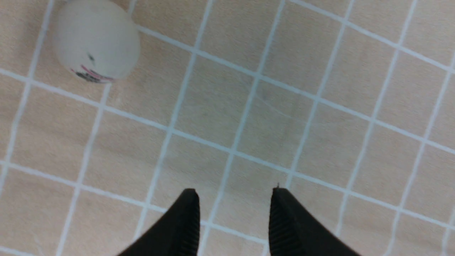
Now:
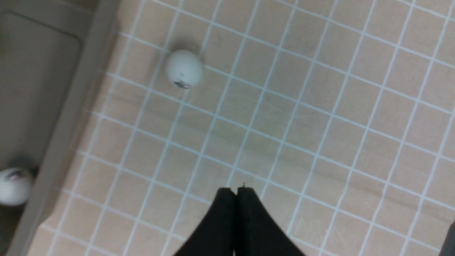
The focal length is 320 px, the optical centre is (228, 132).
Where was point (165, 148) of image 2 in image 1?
[73, 198]
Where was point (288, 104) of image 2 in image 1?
[300, 105]
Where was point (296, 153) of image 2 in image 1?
[314, 188]
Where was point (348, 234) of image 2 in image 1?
out of view
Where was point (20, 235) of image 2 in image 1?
out of view
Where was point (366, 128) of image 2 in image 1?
[422, 140]
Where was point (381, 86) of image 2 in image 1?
[448, 70]
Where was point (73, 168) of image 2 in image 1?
out of view
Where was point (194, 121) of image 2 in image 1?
[128, 143]
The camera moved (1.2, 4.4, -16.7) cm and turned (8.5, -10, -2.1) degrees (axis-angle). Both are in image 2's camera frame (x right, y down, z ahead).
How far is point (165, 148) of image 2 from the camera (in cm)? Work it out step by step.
Same point in image 1: (73, 198)
Lens distortion: small
With the camera's turn undone = (73, 198) rotated by (-8.5, 10, 2.1) degrees = (130, 239)
Shift in y = 239 - 148 = 91 px
Pixels from centre = 239 - 132 = 107 px
Depth = (focal length * move down - pixels from centre * move ahead) / shift = (320 * 4.4 - 107 * (-16.7)) / 91 = (1408 - (-1786.9)) / 91 = 3194.9 / 91 = 35.1 cm
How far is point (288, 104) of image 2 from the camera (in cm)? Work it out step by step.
Same point in image 1: (300, 105)
Lens distortion: small
With the camera's turn undone = (300, 105) rotated by (-8.5, 10, 2.1) degrees = (362, 156)
Shift in x = 362 - 288 = 74 px
Pixels from centre = 362 - 228 = 134 px
Depth = (focal length * move right - pixels from centre * move ahead) / shift = (320 * 1.2 - 134 * (-16.7)) / 74 = (384 - (-2237.8)) / 74 = 2621.8 / 74 = 35.4 cm
